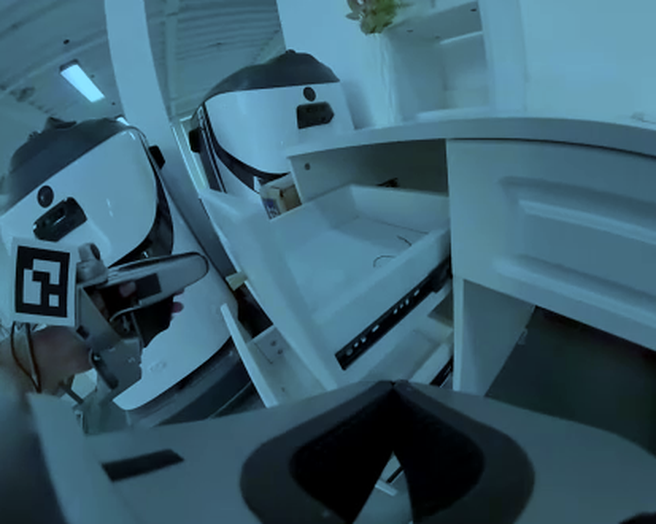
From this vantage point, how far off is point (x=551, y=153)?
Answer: 4.1 inches
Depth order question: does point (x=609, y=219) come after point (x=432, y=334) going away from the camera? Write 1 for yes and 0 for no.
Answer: 0
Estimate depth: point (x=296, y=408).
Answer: 3.3 inches
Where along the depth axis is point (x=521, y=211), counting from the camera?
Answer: 5.7 inches
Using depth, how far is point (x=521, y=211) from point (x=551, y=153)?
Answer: 2.1 inches
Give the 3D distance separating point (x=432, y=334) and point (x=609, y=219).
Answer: 16.0 inches
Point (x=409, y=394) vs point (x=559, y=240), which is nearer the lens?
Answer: Point (x=409, y=394)
